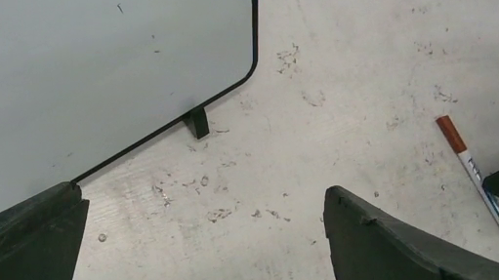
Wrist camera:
Based on the image, should the gripper go right or left to steer clear of the marker at (444, 122)?

left

If the robot picked up the marker at (444, 122), which horizontal direction would it need to carry it to reach the whiteboard at (27, 29)?

left

To get the marker at (444, 122) over to the whiteboard at (27, 29), would it have to move closer to the camera or farther from the camera?

closer

In the frame, which way do you look from the marker at (444, 122) to find the whiteboard at (27, 29): down or up?

up

